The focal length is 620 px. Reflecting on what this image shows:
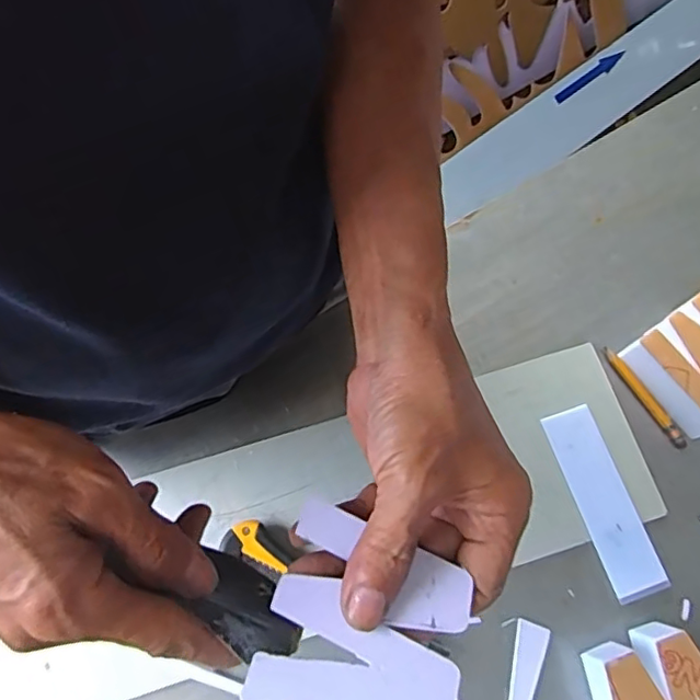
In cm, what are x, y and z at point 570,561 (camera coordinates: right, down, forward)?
(15.7, 15.1, 44.5)

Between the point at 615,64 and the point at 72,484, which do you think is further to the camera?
the point at 615,64

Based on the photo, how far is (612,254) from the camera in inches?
20.86

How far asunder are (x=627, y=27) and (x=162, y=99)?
1553mm

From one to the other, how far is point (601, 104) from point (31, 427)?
5.063 ft

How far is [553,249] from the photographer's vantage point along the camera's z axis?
0.53 meters

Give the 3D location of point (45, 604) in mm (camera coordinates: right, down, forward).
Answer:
(-103, 86, 213)

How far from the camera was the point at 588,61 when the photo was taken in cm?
142.9

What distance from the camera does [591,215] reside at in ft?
1.76

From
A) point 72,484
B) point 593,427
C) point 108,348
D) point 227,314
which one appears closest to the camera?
point 72,484

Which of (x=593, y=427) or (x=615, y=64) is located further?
(x=615, y=64)

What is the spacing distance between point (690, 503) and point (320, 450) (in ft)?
0.91

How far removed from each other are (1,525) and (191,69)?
6.96 inches

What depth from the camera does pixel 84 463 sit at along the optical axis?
23.2cm

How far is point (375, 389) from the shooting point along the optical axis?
0.27 meters

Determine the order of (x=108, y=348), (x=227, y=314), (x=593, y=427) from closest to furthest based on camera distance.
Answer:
(x=108, y=348) < (x=227, y=314) < (x=593, y=427)

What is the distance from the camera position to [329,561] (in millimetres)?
273

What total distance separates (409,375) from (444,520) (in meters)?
0.07

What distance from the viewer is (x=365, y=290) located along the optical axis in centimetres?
29.6

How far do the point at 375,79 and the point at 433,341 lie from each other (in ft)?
0.46

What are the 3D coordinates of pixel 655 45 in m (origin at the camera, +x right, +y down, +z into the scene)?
(0.735, -0.732, 1.476)

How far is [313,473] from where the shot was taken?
464mm

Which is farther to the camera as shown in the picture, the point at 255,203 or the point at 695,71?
the point at 695,71
